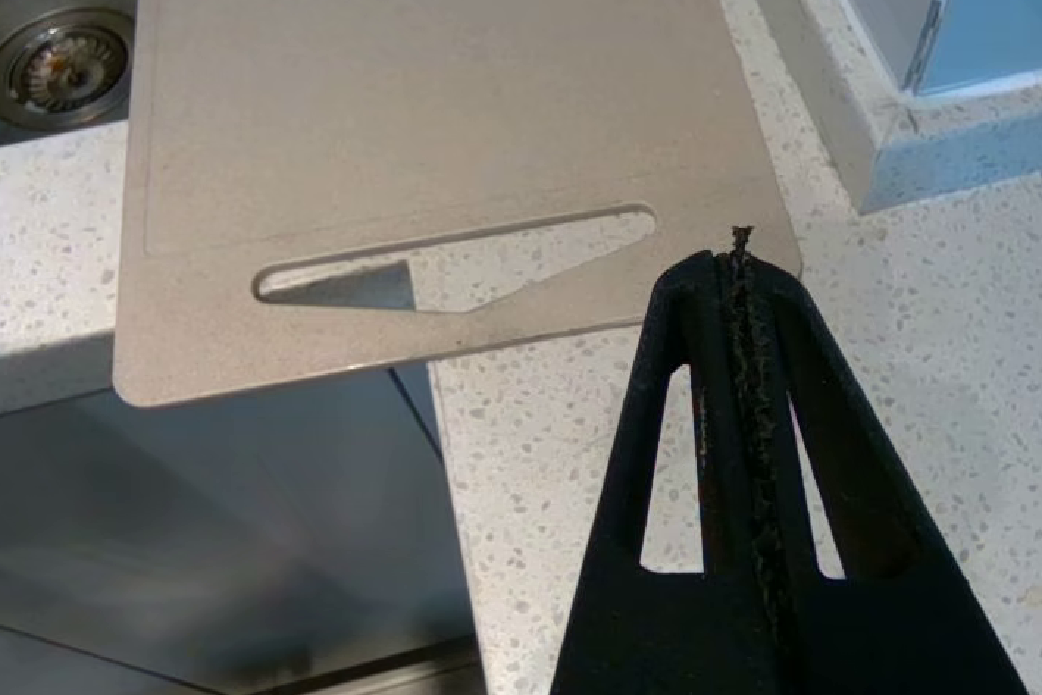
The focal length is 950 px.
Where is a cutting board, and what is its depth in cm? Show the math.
Position in the image: (440, 71)
Edge pixels: (133, 96), (748, 96)
Apparent size = 748 − 133 = 615 px
Physical size ≈ 24.3 cm
Depth = focal length × physical size ÷ apparent size = 950 × 24.3 ÷ 615 = 37.5 cm
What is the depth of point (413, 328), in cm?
31.2
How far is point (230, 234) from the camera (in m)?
0.338
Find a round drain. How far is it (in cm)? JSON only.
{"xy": [55, 83], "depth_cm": 66.4}
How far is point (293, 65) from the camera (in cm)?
37.8
